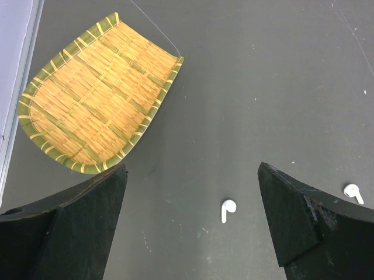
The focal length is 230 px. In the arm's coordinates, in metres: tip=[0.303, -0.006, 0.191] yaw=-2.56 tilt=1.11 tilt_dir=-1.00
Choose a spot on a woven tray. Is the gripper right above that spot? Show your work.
Woven tray: pixel (94, 99)
Where the gripper would land: (190, 182)
Error right in the image ≈ -0.141 m
Error up in the image ≈ 0.118 m
Image right, in the arm's axes = (cos(yaw), sin(yaw)) = (cos(-2.56), sin(-2.56)) = (-0.836, -0.549)
Image up, in the arm's axes = (-sin(yaw), cos(yaw)) = (0.549, -0.836)
Move = error right × image right + error up × image up = -0.141 × (-0.836, -0.549) + 0.118 × (0.549, -0.836) = (0.183, -0.021) m
Target = tip + move = (0.303, -0.006) + (0.183, -0.021) = (0.486, -0.027) m
Length of the move = √(0.183² + (-0.021)²) = 0.184 m
Lined up (within 0.02 m)? 0.184 ≥ 0.02, so no
